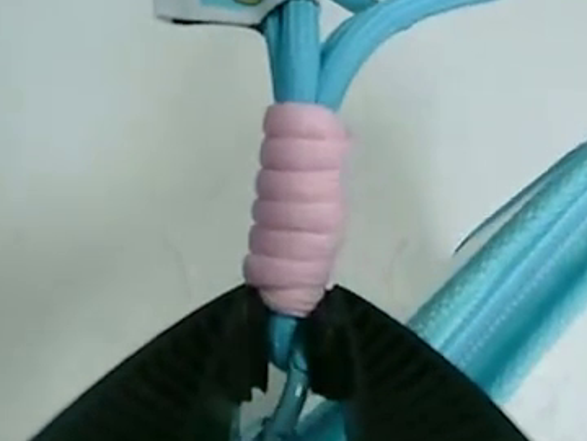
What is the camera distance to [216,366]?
0.111 meters

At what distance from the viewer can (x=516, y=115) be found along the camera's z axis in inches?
13.20

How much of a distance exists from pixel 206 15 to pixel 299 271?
2.07 inches

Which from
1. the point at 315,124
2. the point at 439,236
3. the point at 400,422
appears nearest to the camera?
the point at 400,422

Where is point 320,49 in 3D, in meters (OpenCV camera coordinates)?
(0.005, -0.032, 0.136)

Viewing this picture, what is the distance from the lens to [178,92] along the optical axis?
0.388m

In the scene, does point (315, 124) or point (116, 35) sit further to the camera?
point (116, 35)

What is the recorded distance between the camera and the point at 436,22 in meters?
0.362

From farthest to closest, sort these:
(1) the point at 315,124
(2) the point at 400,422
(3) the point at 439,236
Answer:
(3) the point at 439,236, (1) the point at 315,124, (2) the point at 400,422

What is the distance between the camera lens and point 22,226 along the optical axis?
0.387 metres

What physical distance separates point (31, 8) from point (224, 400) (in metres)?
0.382

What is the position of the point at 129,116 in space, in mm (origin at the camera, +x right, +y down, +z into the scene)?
(-86, -55, 392)

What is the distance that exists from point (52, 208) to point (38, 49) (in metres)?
0.099

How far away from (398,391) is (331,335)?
21mm

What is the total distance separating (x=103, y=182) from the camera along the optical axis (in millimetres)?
383

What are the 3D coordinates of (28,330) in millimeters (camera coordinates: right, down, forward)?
(-129, 53, 367)

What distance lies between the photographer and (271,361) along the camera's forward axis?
13.4 cm

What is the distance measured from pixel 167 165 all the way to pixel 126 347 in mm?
92

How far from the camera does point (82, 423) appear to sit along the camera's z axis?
0.098 m

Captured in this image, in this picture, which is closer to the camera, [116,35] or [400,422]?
[400,422]

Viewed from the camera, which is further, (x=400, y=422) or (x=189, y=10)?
(x=189, y=10)

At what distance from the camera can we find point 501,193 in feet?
1.069

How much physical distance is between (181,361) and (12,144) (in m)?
0.329
